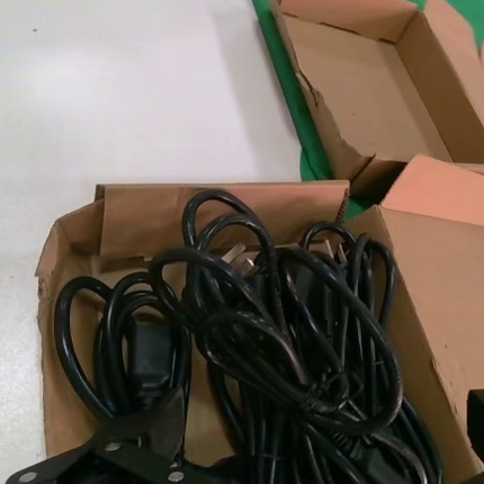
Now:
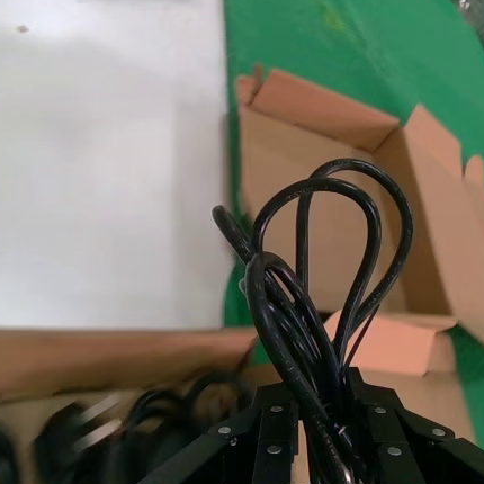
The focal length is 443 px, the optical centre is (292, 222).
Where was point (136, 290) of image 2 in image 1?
[226, 173]
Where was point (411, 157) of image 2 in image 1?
[436, 35]
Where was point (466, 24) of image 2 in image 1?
out of view
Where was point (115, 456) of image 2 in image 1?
[263, 283]
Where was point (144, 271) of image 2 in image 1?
[228, 157]
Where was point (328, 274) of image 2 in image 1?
[384, 148]
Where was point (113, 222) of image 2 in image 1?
[188, 118]
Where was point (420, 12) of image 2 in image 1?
out of view
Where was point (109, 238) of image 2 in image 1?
[190, 131]
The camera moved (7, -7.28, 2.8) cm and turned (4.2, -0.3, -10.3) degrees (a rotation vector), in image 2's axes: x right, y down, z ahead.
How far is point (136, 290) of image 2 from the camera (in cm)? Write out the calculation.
Match in image 1: (226, 173)
Lens distortion: small
Corrected for the turn = (226, 173) rotated by (-4.2, 0.3, 10.3) degrees = (236, 195)
Shift in x = 236 − 136 = 100 px
Pixels from centre = 236 − 292 = -56 px
Depth = (focal length × move right − pixels from centre × move ahead) ÷ shift = (443 × 7 − (-56) × 2.8) ÷ 100 = (3101 − (-156.8)) ÷ 100 = 3257.8 ÷ 100 = 32.6 cm
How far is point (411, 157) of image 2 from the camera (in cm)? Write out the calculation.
Match in image 1: (436, 35)
Lens distortion: small
Corrected for the turn = (436, 35) rotated by (-4.2, 0.3, 10.3) degrees = (462, 100)
Shift in y = 100 − 157 = -57 px
Pixels from centre = 100 − 222 = -122 px
Depth = (focal length × move down − pixels from centre × move ahead) ÷ shift = (443 × (-7.28) − (-122) × 2.8) ÷ (-57) = (-3225.04 − (-341.6)) ÷ (-57) = -2883.44 ÷ (-57) = 50.6 cm
